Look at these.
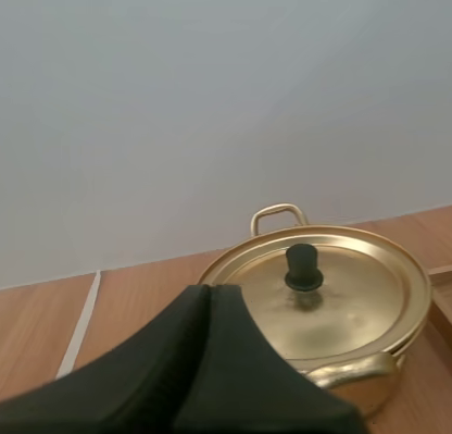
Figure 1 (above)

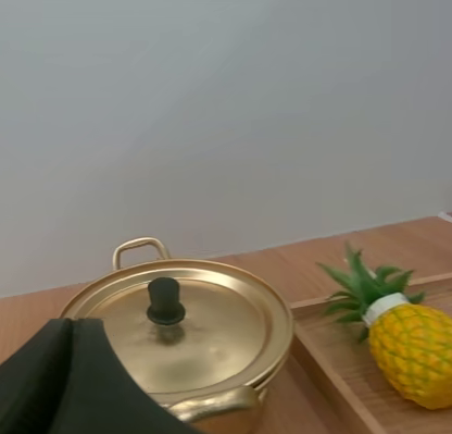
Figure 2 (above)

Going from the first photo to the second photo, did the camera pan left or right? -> Right.
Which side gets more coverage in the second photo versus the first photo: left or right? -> Right.
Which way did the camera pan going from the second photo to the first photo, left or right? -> Left.
